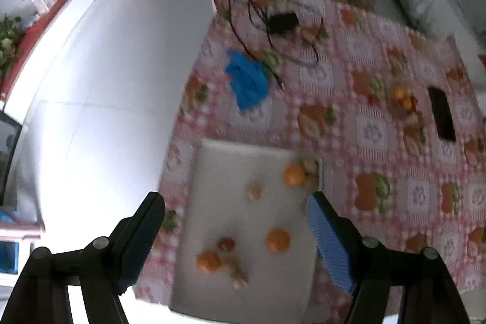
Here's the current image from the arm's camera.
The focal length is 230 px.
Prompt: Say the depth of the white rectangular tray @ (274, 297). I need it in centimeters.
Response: 29.9 centimeters

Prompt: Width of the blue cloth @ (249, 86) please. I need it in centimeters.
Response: 6.7 centimeters

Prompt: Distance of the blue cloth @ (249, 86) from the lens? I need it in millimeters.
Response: 436 millimeters

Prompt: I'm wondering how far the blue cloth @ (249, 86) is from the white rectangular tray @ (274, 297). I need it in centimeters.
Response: 37.8 centimeters

